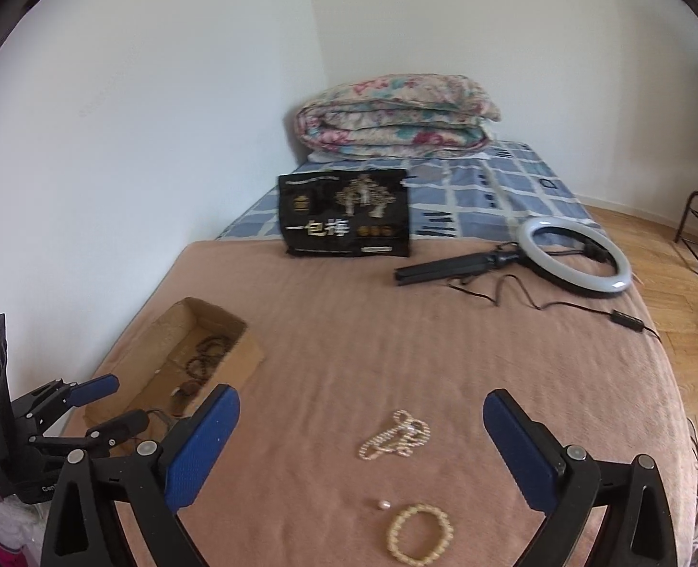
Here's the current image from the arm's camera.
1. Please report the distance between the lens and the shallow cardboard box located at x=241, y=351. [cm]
33.3 cm
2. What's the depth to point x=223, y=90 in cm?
67.6 cm
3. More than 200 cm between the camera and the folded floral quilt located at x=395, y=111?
No
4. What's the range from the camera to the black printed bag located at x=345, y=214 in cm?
50.1 cm
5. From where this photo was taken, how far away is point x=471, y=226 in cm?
58.6 cm
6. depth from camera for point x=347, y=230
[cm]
50.8 cm
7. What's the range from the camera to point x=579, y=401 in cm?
24.5 cm
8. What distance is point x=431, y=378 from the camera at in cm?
32.0 cm
